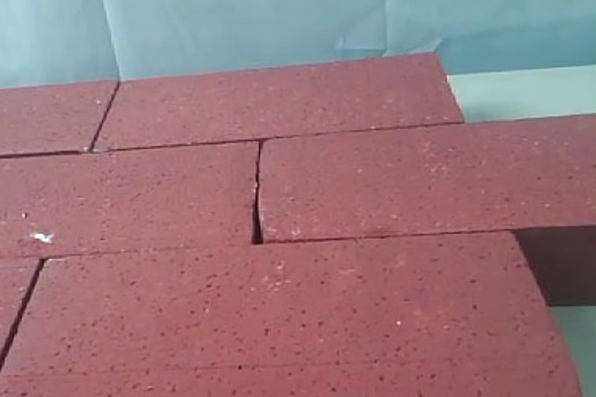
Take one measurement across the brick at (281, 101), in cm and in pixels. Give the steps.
Real span ≈ 23.4 cm
Edges: (108, 116), (448, 87)
Span in the image = √((448 - 108)² + (116 - 87)²) = 341 px
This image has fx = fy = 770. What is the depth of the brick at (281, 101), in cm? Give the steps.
Depth = focal length · real span / span in the image = 770 · 23.4 / 341 = 52.8 cm
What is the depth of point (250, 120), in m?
0.520
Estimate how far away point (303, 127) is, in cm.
50.0
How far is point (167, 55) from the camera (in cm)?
70.8
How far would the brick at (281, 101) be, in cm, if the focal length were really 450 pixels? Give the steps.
Depth = focal length · real span / span in the image = 450 · 23.4 / 341 = 30.9 cm
